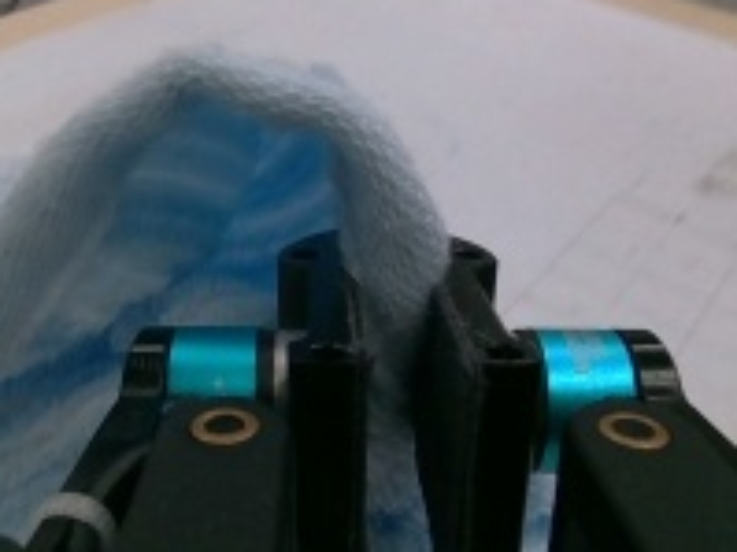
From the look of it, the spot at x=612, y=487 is 6.6 centimeters from the camera.
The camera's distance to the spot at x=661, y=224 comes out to 30.9 centimeters.
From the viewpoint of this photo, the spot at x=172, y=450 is 6.6 centimeters away.
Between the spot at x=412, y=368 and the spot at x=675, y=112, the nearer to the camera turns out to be the spot at x=412, y=368.
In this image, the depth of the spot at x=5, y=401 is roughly 14.3 centimeters.
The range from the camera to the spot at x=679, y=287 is 27.9 centimeters.
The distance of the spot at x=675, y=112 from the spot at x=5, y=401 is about 32.9 centimeters.
